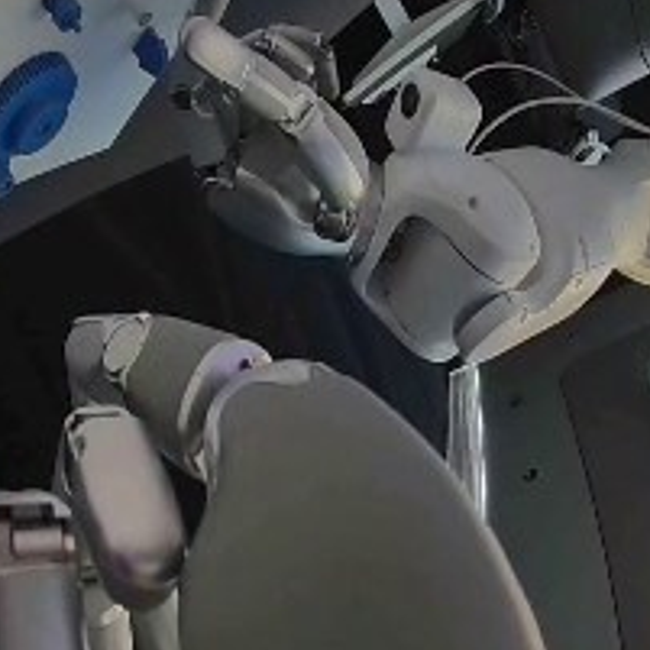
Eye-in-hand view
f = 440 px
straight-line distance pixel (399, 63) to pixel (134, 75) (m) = 1.505
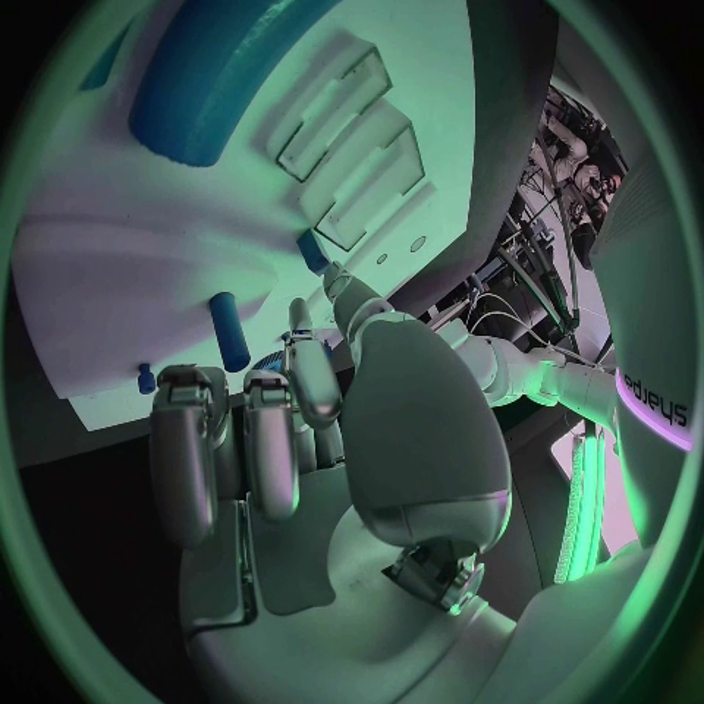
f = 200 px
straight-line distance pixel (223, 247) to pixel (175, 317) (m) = 0.047
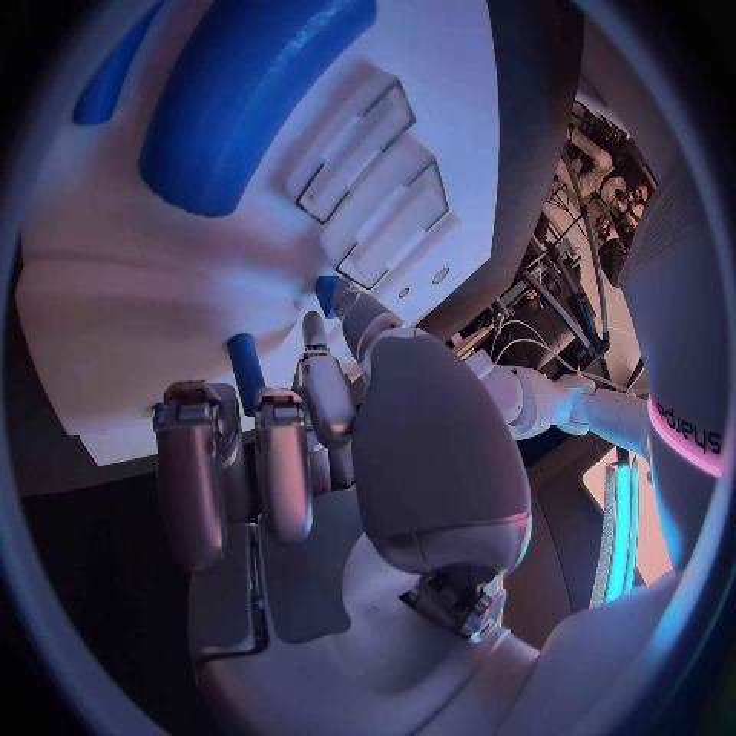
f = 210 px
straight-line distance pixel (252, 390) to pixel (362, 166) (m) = 0.102
